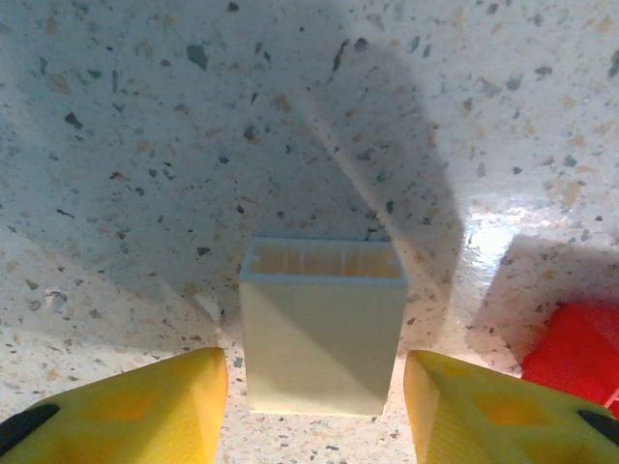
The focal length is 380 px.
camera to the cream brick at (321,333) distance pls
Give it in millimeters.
76

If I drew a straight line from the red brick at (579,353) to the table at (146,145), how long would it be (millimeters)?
99

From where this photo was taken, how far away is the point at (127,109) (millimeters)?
70

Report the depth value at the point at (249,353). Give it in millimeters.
79

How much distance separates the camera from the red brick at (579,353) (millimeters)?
78

